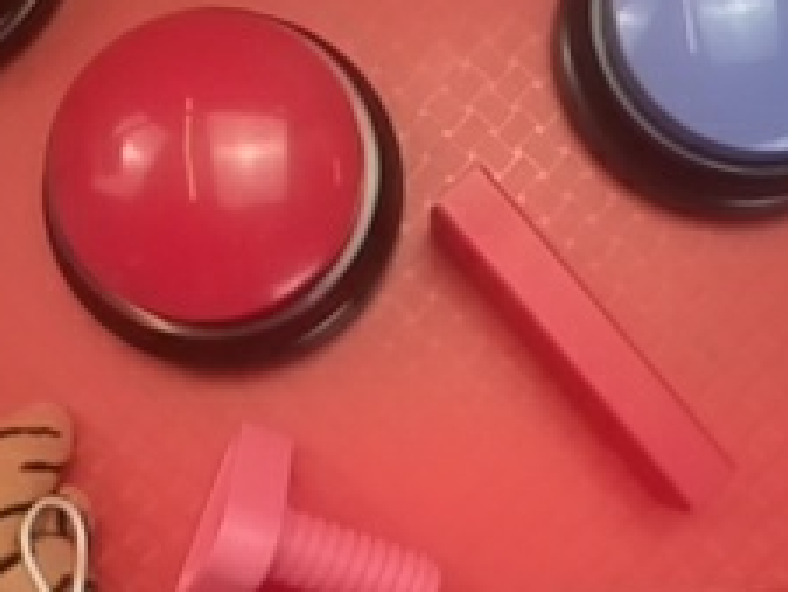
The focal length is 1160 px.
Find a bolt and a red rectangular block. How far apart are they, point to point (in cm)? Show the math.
Bolt: pixel (292, 544), depth ≈ 25.7 cm
Red rectangular block: pixel (579, 341), depth ≈ 25.8 cm
Gap in the image plane ≈ 7.8 cm
Depth gap = 25.8 - 25.7 = 0.1 cm
Total distance = sqrt(gap in the image plane^2 + depth gap^2) = sqrt(7.8^2 + 0.1^2) = 7.8 cm
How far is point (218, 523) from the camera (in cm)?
24.3
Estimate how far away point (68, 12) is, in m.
0.287
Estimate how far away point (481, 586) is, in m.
0.283
